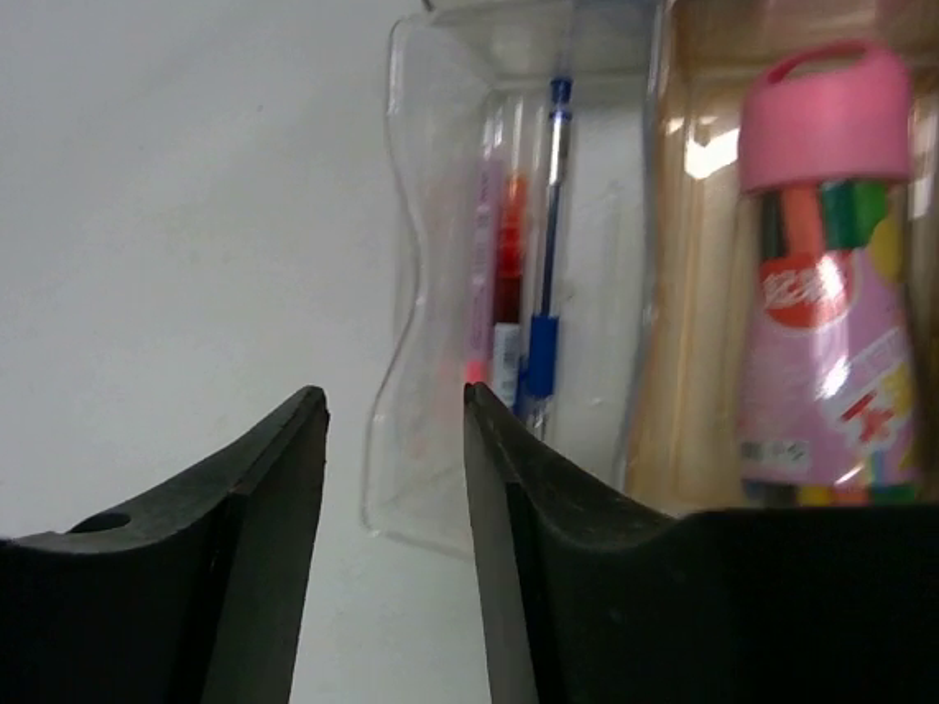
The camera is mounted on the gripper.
the blue pen distance from fingertips:
9.7 cm
